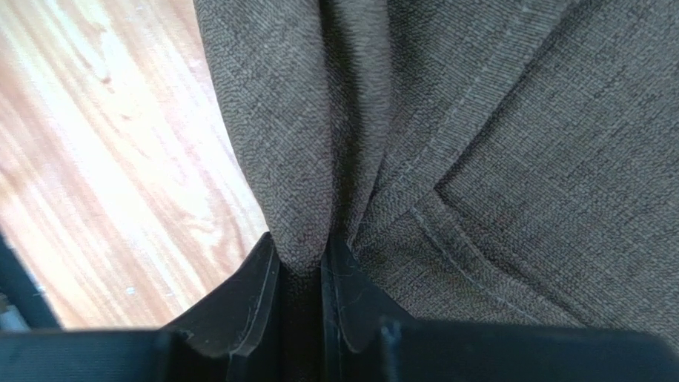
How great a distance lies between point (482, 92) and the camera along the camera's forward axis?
5.38 inches

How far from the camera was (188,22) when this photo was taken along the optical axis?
15.7 cm

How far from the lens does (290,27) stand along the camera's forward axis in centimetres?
12.2

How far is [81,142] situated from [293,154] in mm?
99

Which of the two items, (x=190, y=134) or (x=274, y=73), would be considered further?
(x=190, y=134)

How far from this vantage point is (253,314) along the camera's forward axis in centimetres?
8.5

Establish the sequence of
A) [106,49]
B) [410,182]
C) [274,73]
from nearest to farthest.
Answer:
[274,73] < [410,182] < [106,49]

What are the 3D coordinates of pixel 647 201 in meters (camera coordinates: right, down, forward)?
(0.082, 0.003, 0.134)

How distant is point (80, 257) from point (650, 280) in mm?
191

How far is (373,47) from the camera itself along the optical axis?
130mm

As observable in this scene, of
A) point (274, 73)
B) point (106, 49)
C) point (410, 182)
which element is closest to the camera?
point (274, 73)

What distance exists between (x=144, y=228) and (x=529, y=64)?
13.8 cm

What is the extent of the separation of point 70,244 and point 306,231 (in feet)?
0.370

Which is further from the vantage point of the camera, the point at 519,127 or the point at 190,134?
the point at 190,134

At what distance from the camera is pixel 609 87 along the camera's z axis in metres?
0.131

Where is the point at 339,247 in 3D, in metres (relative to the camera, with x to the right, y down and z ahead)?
(0.000, 0.015, 0.129)

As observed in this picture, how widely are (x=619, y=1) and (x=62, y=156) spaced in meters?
0.187

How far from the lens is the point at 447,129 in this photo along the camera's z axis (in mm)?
140

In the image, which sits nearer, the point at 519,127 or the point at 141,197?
the point at 519,127

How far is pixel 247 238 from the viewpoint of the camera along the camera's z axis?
0.163m

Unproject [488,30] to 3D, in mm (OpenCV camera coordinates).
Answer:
(41, -45, 136)

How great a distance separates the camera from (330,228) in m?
0.141
